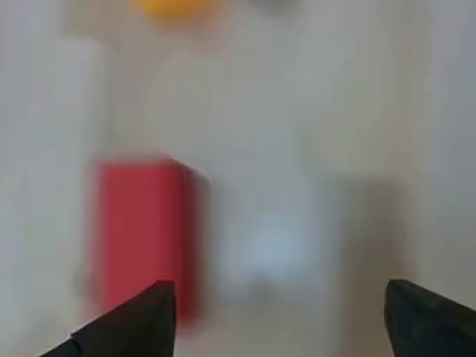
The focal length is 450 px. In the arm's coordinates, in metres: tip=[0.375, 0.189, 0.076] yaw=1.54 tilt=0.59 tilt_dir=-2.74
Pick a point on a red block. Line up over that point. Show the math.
Red block: at (145, 241)
Going straight down, the gripper lands at: (311, 304)
Offset right in the image ≈ -0.051 m
Offset up in the image ≈ 0.021 m
Image right, in the arm's axes = (cos(yaw), sin(yaw)) = (cos(1.54), sin(1.54)) = (0.031, 1.000)
Image up, in the arm's axes = (-sin(yaw), cos(yaw)) = (-1.000, 0.031)
Move = offset right · image right + offset up · image up = -0.051 · (0.031, 1.000) + 0.021 · (-1.000, 0.031) = (-0.023, -0.050) m
Target = tip + move = (0.375, 0.189) + (-0.023, -0.050) = (0.352, 0.139) m
Length of the move = √((-0.023)² + (-0.050)²) = 0.055 m
Already lined up (within 0.02 m)? 0.055 ≥ 0.02, so no
